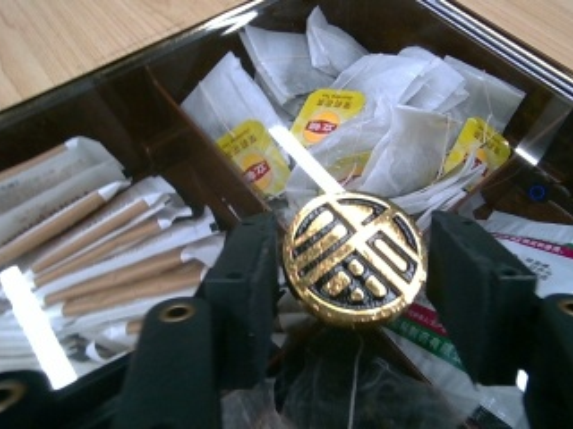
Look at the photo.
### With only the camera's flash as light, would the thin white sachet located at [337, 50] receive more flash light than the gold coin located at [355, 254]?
no

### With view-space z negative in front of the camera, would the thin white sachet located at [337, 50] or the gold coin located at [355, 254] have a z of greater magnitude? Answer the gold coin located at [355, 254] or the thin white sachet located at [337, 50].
the thin white sachet

